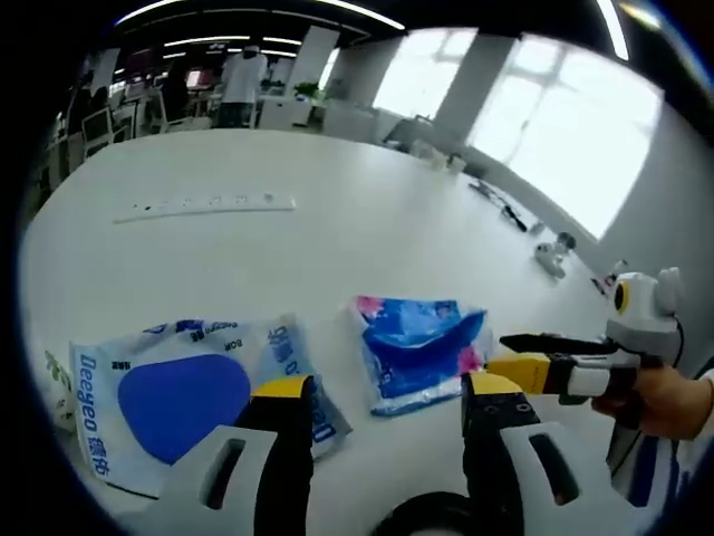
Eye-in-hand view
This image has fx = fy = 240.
Of pixel (223, 161) and pixel (402, 412), the more distant from the viewpoint is pixel (223, 161).
In camera coordinates, pixel (276, 300) has a depth of 0.195 metres.
The distance from the camera to pixel (456, 126) is 2.245 metres.
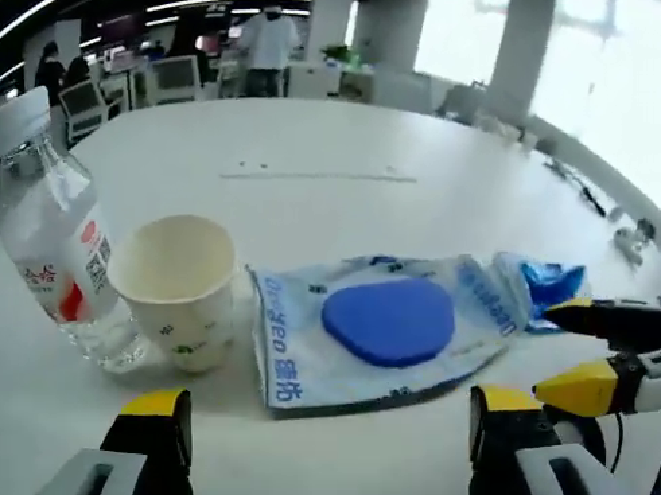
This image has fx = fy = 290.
Of pixel (312, 409) and pixel (422, 176), the more distant from the viewpoint is pixel (422, 176).
In camera coordinates, pixel (354, 88) has a depth of 3.748 metres.
The distance from the camera to pixel (510, 436) is 0.062 metres.
